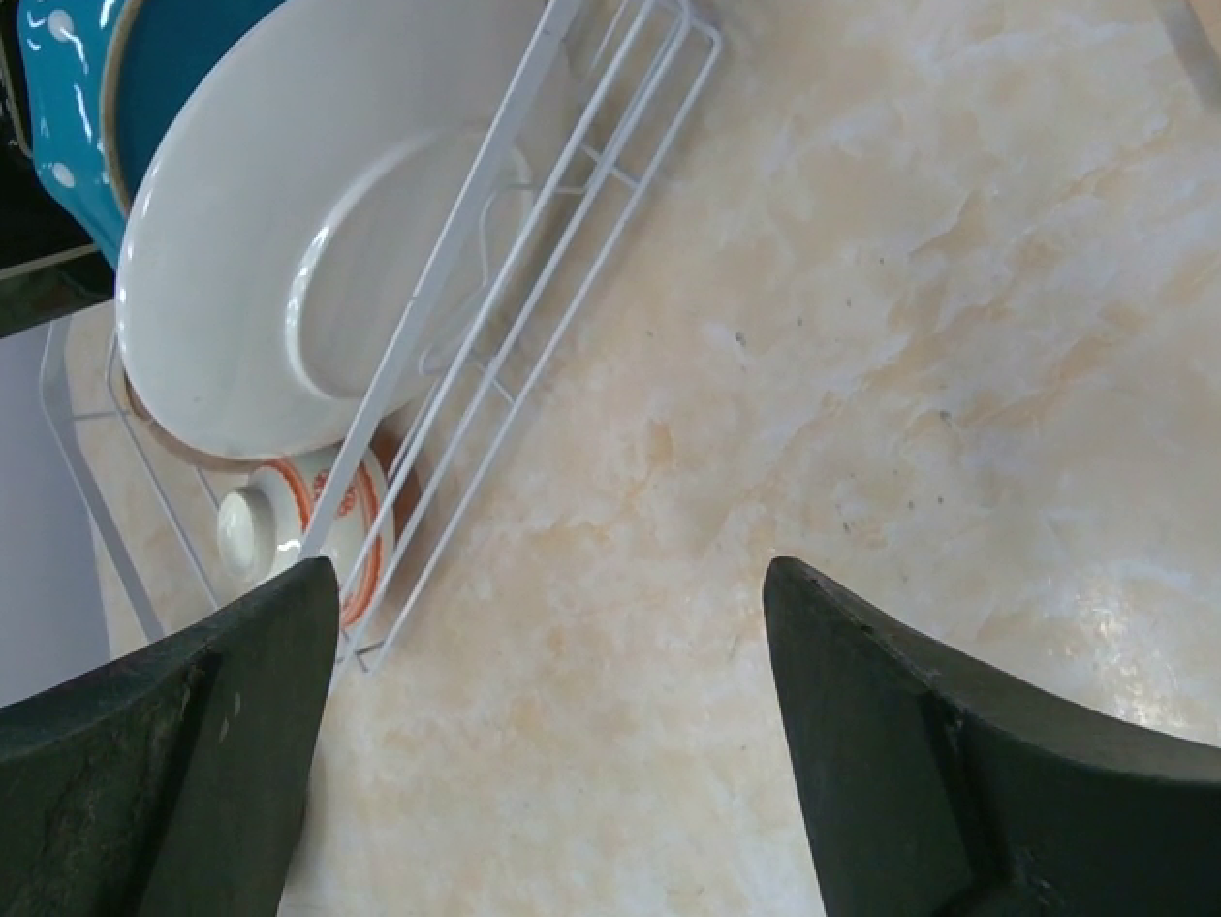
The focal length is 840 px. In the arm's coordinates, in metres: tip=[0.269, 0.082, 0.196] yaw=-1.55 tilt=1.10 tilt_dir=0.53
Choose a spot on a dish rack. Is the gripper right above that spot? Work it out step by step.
Dish rack: at (650, 72)
Spot straight below the gripper: (929, 528)
Error right in the image ≈ -0.109 m
Error up in the image ≈ 0.187 m
Image right, in the arm's axes = (cos(yaw), sin(yaw)) = (cos(-1.55), sin(-1.55)) = (0.021, -1.000)
Image up, in the arm's axes = (-sin(yaw), cos(yaw)) = (1.000, 0.021)
Move = error right * image right + error up * image up = -0.109 * (0.021, -1.000) + 0.187 * (1.000, 0.021) = (0.185, 0.113) m
New position = tip + move = (0.269, 0.082) + (0.185, 0.113) = (0.454, 0.195) m
Distance to move = sqrt(0.185^2 + 0.113^2) = 0.217 m
Lined up (within 0.02 m)? 0.217 >= 0.02, so no
